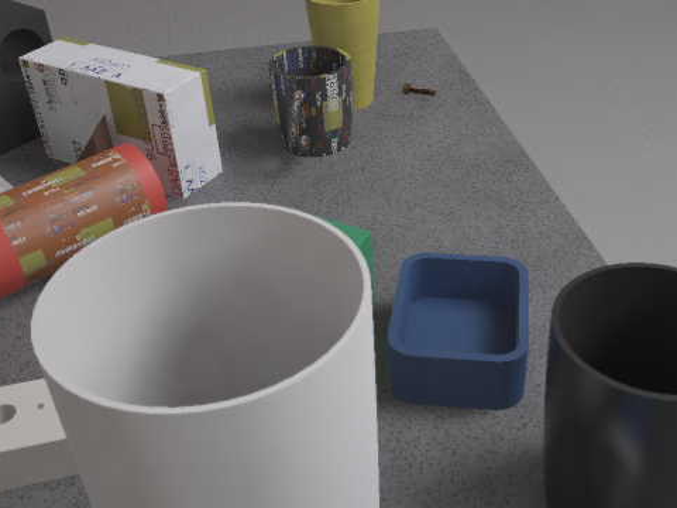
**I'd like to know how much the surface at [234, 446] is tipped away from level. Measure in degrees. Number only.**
90

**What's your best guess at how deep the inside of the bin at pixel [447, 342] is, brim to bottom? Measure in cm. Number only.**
3.5

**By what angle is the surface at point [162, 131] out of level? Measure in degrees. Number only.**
90

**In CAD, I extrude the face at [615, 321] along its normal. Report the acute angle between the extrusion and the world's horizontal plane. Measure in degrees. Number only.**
2

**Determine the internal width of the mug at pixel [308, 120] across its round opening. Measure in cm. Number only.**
6.6

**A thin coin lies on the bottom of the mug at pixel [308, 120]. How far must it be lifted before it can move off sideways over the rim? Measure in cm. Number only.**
7.6

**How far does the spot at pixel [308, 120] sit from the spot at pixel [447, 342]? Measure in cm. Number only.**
28.5

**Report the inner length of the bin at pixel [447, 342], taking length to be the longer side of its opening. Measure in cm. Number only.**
9.3

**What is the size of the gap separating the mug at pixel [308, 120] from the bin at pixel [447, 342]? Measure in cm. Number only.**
19.9

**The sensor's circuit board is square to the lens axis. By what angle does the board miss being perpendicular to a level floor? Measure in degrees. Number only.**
36

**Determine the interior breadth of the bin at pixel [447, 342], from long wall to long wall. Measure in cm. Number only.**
7.4

